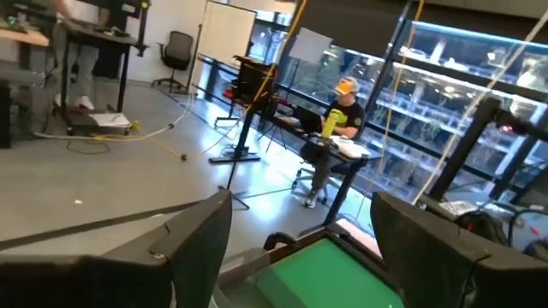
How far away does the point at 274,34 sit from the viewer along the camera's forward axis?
3797 mm

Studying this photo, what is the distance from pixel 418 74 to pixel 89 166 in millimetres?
3303

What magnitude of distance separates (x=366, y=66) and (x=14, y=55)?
3.31m

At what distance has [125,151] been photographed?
102.42 inches

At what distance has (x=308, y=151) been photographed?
2.58m

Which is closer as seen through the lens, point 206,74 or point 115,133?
point 115,133

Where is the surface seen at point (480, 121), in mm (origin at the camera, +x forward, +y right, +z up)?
(934, 695, 119)

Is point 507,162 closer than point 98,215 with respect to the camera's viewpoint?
No

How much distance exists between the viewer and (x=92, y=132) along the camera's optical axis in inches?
105.62

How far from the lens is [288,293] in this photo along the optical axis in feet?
1.66

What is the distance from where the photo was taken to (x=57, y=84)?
261.4cm

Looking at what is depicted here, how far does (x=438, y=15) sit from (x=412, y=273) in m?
3.54

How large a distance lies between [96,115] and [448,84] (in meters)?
3.67

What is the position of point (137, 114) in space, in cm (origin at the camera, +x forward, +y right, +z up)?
(356.2, -179.5, 55.0)

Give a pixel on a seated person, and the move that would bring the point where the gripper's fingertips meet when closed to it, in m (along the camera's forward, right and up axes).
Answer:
[338, 121], offset (2.523, 0.579, 0.358)

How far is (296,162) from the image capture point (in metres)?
3.59

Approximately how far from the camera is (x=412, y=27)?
2.95m

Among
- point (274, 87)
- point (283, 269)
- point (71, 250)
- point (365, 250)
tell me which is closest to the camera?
point (283, 269)
